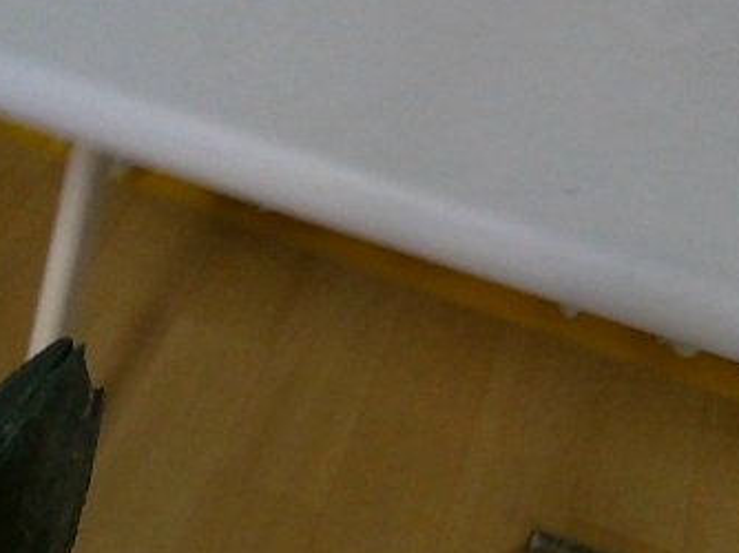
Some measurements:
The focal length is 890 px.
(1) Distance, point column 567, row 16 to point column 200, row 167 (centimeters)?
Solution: Straight line: 13.0 cm.
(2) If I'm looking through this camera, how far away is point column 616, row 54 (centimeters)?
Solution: Depth: 27.3 cm.
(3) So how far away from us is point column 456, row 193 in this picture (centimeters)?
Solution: Estimated at 23.9 cm.
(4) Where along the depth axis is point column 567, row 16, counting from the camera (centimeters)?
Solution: Around 28.1 cm.
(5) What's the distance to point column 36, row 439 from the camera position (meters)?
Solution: Somewhere near 0.083 m.
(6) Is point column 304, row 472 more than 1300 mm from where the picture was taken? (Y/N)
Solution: N
